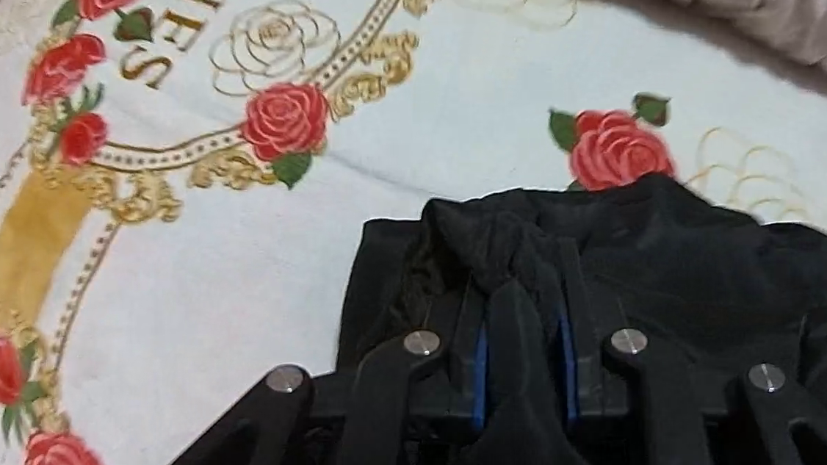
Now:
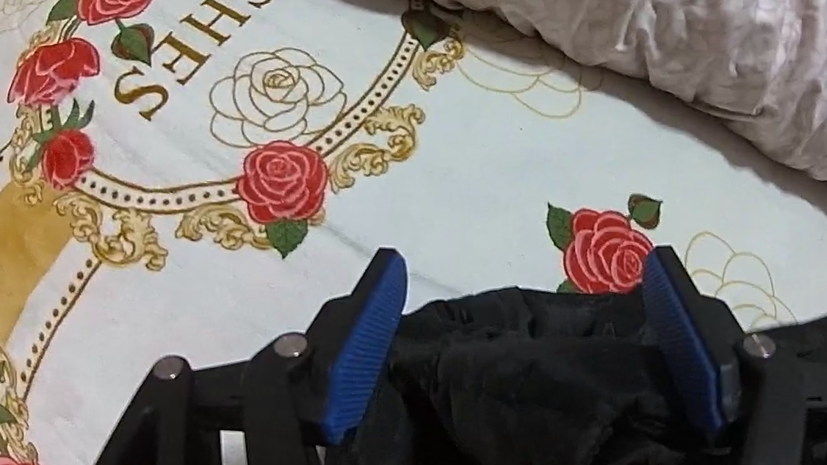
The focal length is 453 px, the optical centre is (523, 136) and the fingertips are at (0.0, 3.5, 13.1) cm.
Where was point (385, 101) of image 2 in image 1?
[379, 32]
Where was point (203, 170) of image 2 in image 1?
[209, 122]
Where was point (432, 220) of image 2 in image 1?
[435, 136]
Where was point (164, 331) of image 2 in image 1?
[184, 275]
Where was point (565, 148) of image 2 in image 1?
[562, 56]
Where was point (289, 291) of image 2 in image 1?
[298, 216]
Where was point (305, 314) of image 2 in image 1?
[317, 237]
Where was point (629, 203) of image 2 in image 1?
[635, 103]
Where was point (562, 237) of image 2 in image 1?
[566, 139]
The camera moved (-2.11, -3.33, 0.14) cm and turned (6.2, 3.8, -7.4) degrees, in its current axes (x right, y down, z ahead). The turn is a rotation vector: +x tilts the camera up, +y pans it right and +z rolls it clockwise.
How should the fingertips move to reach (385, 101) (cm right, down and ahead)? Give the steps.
Match in image 1: (379, 32)
Lens distortion: too large to triangulate
Estimated depth ≈ 33.3 cm
Right of the camera ≈ -10.5 cm
Down from the camera ≈ -2.7 cm
From the fingertips = (right, down, depth) - fingertips = (-10.5, -2.7, 33.3) - (0.0, 3.5, 13.1) = (-10.5, -6.2, 20.2) cm
Would closing now pinch that exact spot? no
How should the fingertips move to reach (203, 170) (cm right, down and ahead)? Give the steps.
Match in image 1: (209, 122)
Lens distortion: too large to triangulate
Estimated depth ≈ 23.9 cm
Right of the camera ≈ -20.7 cm
Down from the camera ≈ 2.2 cm
From the fingertips = (right, down, depth) - fingertips = (-20.7, 2.2, 23.9) - (0.0, 3.5, 13.1) = (-20.7, -1.3, 10.8) cm
Would closing now pinch that exact spot? no
